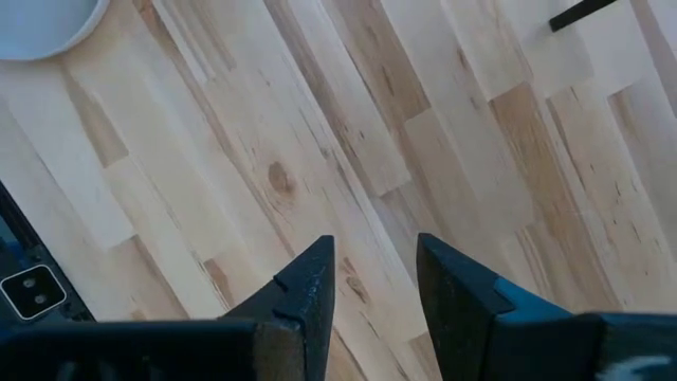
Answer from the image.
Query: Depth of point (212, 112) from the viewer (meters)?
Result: Around 0.319 meters.
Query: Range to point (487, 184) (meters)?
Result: Roughly 0.314 meters.
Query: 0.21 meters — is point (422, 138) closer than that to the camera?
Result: No.
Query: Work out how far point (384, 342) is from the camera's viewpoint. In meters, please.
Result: Approximately 0.347 meters.
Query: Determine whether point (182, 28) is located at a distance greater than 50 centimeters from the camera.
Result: No.
